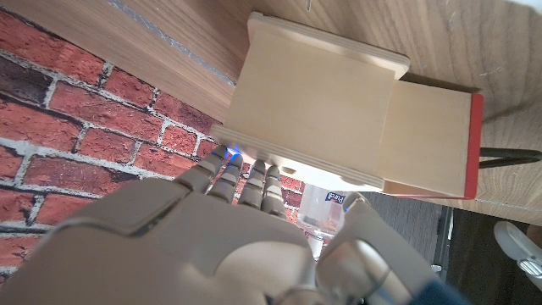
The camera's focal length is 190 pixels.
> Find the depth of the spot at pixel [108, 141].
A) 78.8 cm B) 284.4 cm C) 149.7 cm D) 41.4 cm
D
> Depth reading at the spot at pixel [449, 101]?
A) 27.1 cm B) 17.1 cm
B
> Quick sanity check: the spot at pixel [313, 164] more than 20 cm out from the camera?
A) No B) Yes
A
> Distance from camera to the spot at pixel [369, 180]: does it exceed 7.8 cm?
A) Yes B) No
A
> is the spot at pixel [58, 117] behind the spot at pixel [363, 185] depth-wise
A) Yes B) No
A
